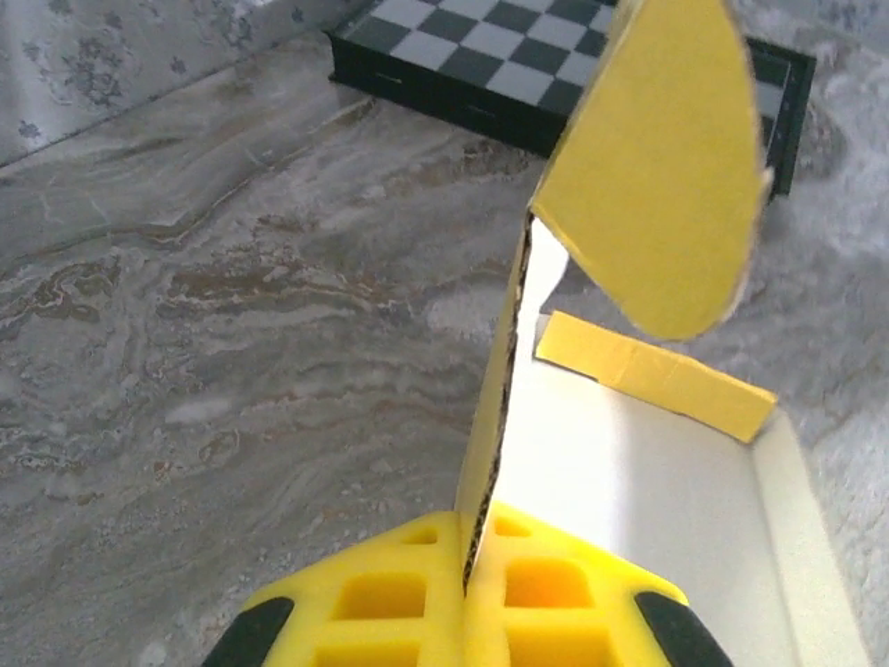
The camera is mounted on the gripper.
If the gripper is at the image centre, which way, right or left, must it move in the image to get away from the paper box at (609,437)?

left

Should the camera pan left to bring the paper box at (609,437) to the centre of the shot?

no

